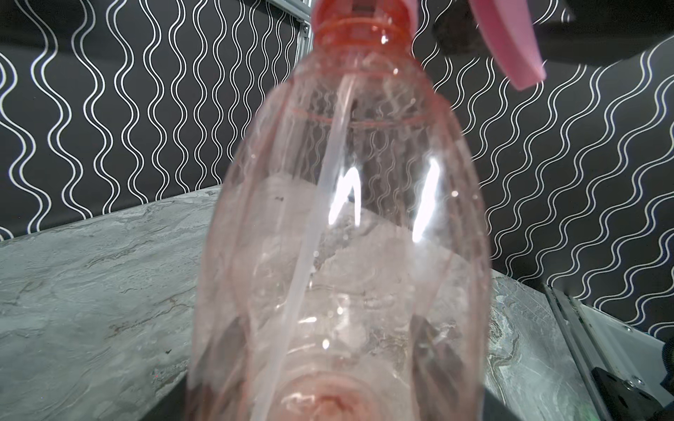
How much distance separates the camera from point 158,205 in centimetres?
41.6

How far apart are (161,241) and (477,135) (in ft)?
2.006

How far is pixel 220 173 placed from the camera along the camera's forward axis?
1.729 feet

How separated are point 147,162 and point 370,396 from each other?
48.4 cm

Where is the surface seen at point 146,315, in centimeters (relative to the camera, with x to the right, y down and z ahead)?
(-20.0, 11.9, 25.4)

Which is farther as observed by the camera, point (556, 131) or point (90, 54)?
point (556, 131)

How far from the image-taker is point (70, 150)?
322 millimetres

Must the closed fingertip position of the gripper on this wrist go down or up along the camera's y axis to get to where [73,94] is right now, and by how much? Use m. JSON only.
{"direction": "up", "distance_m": 0.177}

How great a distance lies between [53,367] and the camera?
200 millimetres

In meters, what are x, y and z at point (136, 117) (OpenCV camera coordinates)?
(-0.306, -0.120, 0.368)

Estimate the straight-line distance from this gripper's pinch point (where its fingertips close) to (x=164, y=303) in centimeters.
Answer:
26.9

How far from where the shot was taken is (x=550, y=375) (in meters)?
0.323

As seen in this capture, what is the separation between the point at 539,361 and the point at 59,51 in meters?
0.741

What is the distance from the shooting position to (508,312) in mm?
411

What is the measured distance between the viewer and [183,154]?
44.8 centimetres

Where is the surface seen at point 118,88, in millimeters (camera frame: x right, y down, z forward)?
(-309, -149, 341)

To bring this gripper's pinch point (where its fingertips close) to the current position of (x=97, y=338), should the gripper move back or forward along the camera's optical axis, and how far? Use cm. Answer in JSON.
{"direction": "forward", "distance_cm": 13.0}

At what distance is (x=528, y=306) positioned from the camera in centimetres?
43.7

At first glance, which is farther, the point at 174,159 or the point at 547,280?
the point at 547,280

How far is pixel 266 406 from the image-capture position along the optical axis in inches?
2.54

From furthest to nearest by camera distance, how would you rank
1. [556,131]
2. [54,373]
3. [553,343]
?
[556,131]
[553,343]
[54,373]

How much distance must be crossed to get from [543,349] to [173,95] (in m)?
0.705

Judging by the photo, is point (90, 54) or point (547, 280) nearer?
point (90, 54)

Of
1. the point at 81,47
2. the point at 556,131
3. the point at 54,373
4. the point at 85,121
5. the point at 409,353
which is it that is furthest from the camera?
the point at 556,131

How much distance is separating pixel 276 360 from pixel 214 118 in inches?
19.63

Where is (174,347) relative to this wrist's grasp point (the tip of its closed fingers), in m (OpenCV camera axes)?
(-0.158, 0.089, 0.140)

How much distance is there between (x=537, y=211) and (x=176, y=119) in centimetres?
72.2
